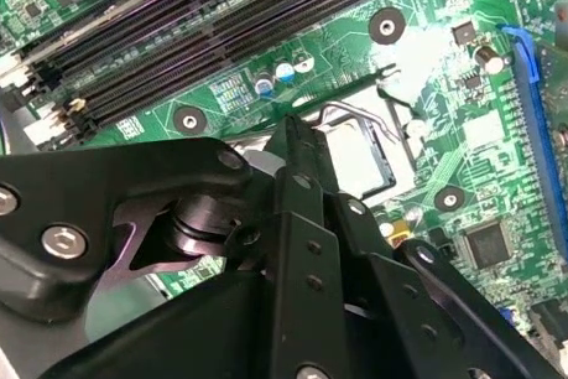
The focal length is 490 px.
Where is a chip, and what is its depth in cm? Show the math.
Pixel: (486, 242)
Edges: (468, 252), (507, 239)
Size in the image = √((507 - 468)² + (252 - 239)²) = 41 px
Physical size ≈ 1.6 cm
Distance from the camera = focal length × physical size / size in the image = 490 × 1.6 / 41 = 19.1 cm
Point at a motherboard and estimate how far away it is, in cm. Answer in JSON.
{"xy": [134, 13], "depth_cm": 15.1}
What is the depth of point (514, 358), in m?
0.09
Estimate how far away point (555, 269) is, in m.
0.21
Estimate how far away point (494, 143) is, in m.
0.18
